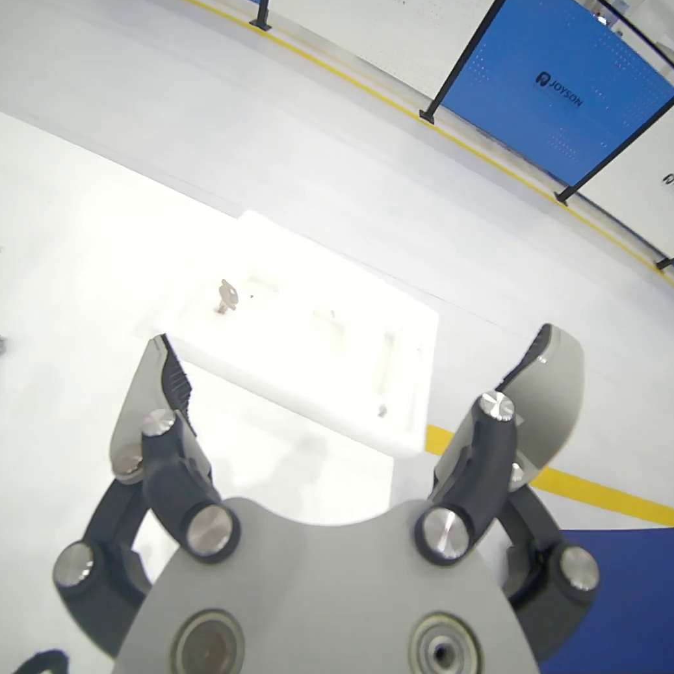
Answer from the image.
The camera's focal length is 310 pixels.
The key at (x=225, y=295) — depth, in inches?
12.5in from the camera.
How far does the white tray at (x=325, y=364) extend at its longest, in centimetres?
30.1cm end to end.
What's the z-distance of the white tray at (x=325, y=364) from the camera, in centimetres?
Somewhere near 34.3cm.
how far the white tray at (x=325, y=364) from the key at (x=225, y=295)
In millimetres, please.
Just about 127mm.
